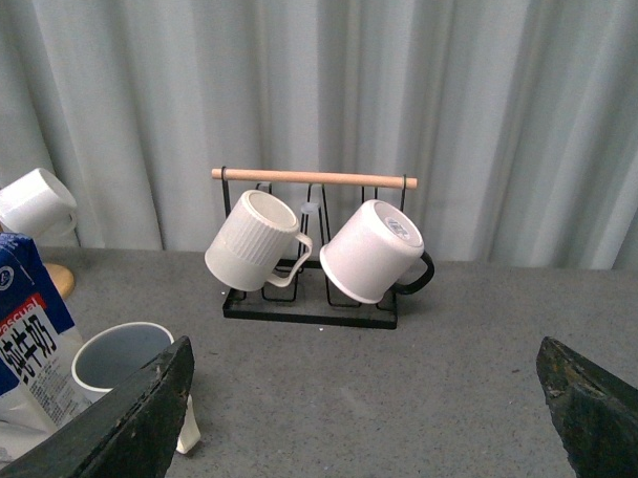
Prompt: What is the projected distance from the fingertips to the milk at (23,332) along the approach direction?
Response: 156 mm

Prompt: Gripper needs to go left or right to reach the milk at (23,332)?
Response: left

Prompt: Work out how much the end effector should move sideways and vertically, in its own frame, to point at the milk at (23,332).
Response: 227 mm to the left, 132 mm down

